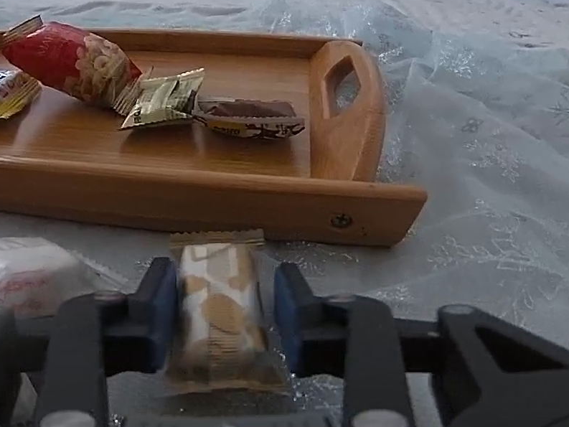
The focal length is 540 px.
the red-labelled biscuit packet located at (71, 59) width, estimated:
0.039 metres.
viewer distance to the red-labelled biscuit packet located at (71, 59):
0.300 metres.
